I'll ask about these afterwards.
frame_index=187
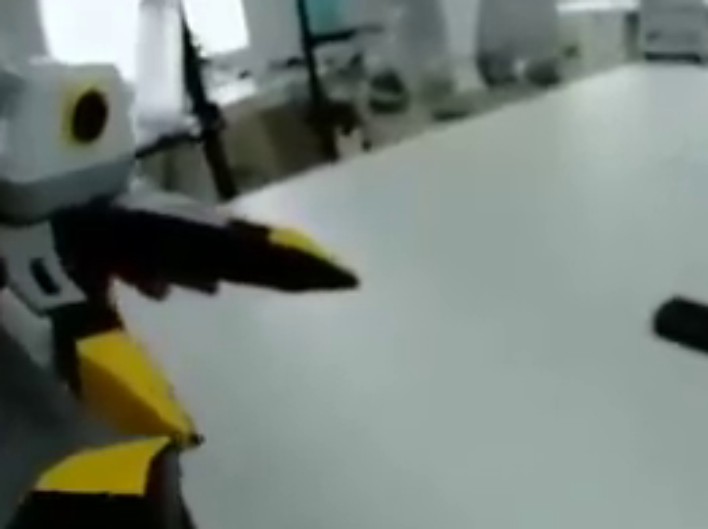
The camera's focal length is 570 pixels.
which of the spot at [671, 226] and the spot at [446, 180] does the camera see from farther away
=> spot at [446, 180]
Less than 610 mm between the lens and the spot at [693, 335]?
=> yes
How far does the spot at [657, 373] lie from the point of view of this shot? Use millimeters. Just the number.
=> 324
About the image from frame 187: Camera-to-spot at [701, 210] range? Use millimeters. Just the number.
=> 492
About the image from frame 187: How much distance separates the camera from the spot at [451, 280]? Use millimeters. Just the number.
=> 499
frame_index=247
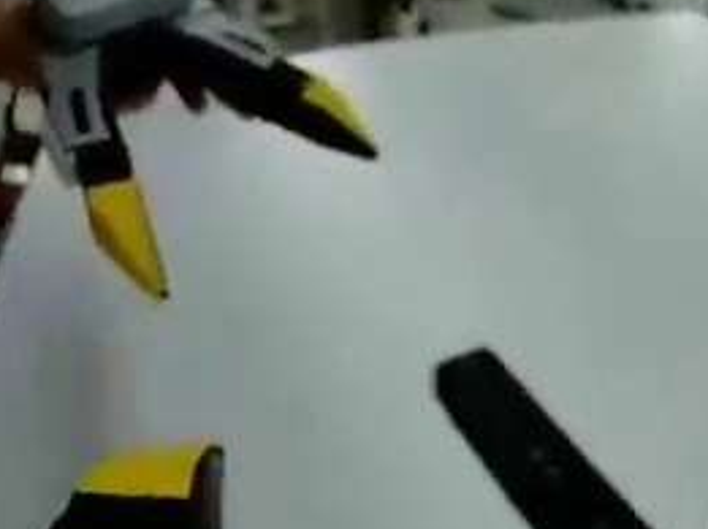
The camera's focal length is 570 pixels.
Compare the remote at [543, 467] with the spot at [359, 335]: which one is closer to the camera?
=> remote at [543, 467]
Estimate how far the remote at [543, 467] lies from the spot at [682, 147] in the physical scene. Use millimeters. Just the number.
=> 414
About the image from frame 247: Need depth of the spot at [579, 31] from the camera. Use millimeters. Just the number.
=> 848
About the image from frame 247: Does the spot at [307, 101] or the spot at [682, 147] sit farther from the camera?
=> spot at [682, 147]
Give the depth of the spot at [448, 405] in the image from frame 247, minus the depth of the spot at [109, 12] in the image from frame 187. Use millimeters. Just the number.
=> -2711
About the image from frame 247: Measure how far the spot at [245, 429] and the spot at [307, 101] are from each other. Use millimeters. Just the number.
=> 180
